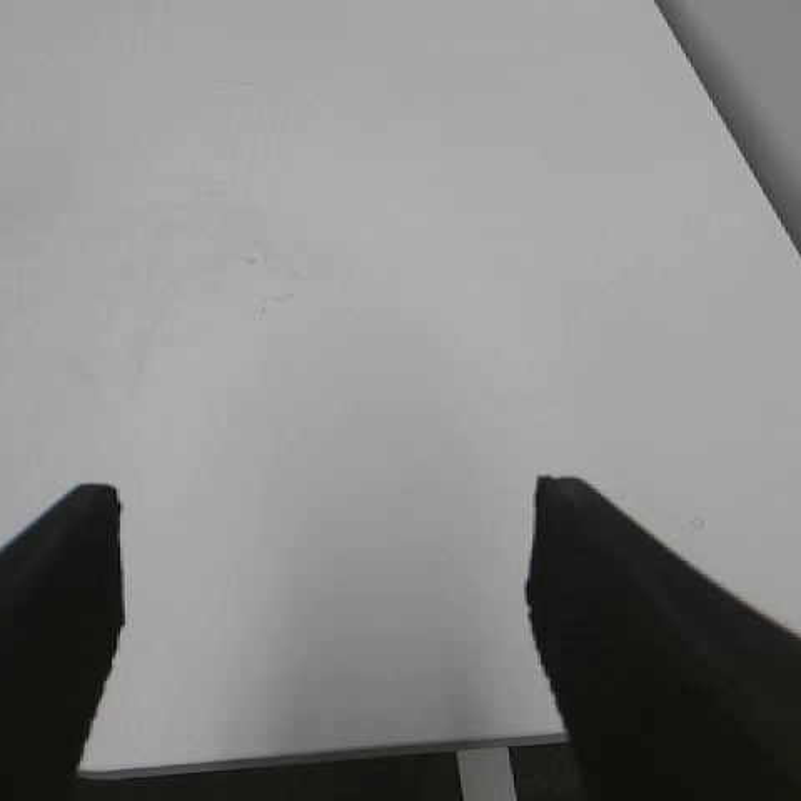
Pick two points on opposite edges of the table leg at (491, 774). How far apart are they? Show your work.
Real size ≈ 2.0 cm
Endpoints: (459, 776), (510, 774)
Size in pixels = √((510 - 459)² + (776 - 774)²) = 51 px
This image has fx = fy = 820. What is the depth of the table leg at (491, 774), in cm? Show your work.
Depth = focal length × real size / size in pixels = 820 × 2.0 / 51 = 32.2 cm
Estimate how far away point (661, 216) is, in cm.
49.3
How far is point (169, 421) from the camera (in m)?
0.405
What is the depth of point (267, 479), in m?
0.386
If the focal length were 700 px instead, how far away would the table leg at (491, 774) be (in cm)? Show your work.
Depth = focal length × real size / size in pixels = 700 × 2.0 / 51 = 27.5 cm
